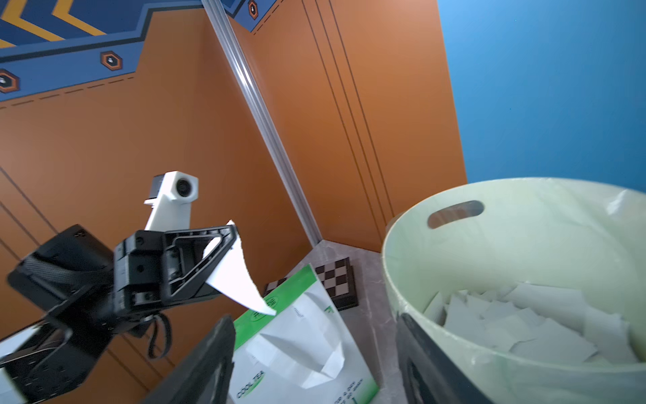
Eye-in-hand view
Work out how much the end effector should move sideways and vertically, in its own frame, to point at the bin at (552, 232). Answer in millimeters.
right: 325 mm / down: 92 mm
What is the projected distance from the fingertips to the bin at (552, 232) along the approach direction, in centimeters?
about 19.9 cm
